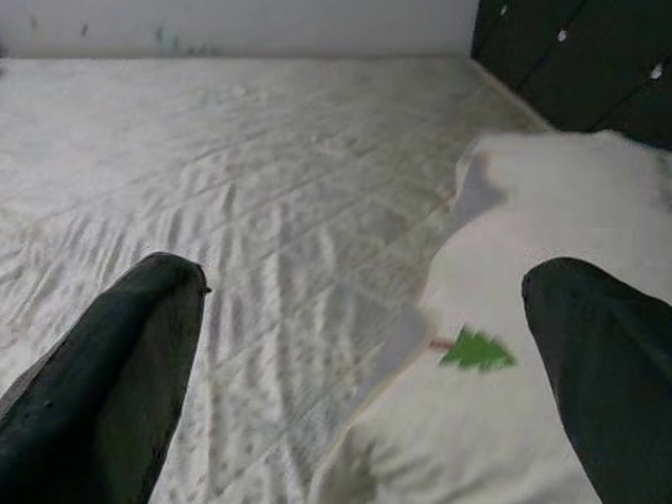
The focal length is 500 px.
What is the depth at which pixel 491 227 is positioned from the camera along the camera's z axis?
459 millimetres

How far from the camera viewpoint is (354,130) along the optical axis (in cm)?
96.0

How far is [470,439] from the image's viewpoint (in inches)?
12.29

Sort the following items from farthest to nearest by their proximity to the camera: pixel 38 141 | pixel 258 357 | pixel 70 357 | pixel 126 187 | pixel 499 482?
pixel 38 141 → pixel 126 187 → pixel 258 357 → pixel 499 482 → pixel 70 357

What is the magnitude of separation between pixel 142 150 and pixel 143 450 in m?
0.870

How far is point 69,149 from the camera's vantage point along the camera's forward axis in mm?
857

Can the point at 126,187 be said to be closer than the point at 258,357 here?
No

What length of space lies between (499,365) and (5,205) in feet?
2.350

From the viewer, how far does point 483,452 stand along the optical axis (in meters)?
0.307

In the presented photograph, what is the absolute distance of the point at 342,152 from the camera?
2.898ft

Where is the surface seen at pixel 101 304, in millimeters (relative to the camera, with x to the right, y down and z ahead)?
(-35, 8, 73)

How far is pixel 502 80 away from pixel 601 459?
1234 millimetres

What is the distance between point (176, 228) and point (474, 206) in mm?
395

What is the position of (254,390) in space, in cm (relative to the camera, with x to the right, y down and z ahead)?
(-7.8, 13.1, 47.6)

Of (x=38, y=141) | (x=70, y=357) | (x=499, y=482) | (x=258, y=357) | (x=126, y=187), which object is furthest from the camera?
(x=38, y=141)

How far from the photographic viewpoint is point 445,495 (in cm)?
31.0

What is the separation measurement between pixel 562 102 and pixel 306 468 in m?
0.852

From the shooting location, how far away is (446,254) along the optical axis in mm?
463

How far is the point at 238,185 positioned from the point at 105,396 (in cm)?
74.2

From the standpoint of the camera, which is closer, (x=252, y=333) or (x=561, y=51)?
(x=252, y=333)

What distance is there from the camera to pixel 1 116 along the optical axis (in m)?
0.957

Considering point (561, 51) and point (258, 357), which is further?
point (561, 51)

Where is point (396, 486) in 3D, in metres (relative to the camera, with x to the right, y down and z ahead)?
(0.040, 0.154, 0.332)
